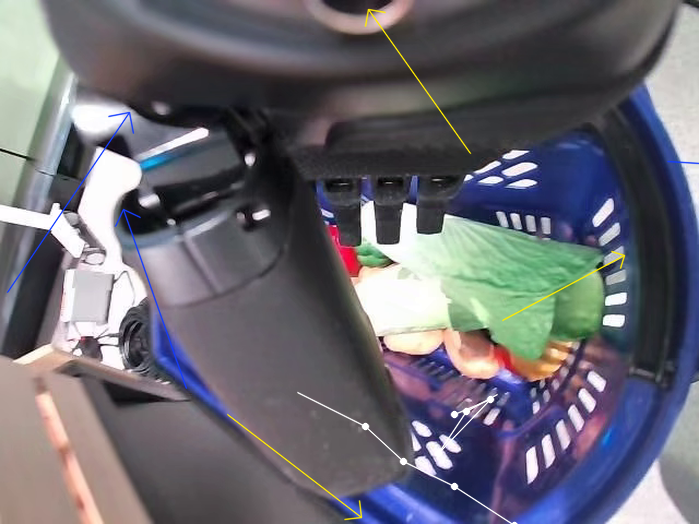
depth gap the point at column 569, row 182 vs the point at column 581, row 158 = 1.3 inches
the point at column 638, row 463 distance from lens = 6.2 inches
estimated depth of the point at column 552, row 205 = 11.7 inches
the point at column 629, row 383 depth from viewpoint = 6.6 inches
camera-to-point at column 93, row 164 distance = 40.3 inches
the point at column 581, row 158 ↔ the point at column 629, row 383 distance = 5.5 inches
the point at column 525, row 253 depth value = 9.9 inches
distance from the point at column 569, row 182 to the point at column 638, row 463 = 7.4 inches
